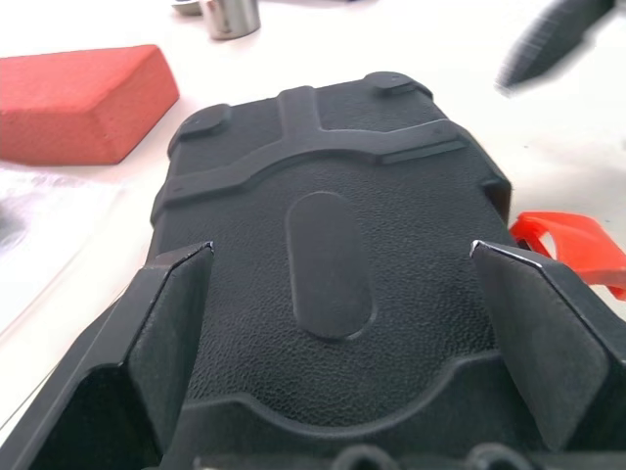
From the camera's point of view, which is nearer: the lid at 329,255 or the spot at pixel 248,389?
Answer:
The spot at pixel 248,389, it seems.
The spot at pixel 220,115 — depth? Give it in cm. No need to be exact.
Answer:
I'd say 19 cm.
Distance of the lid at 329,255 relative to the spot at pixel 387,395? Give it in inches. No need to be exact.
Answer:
My estimate is 2 in.
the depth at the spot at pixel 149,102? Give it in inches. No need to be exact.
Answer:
Its depth is about 12 in.
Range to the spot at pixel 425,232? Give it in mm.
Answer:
I'd estimate 122 mm.
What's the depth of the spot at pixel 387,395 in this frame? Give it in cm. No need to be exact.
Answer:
9 cm.
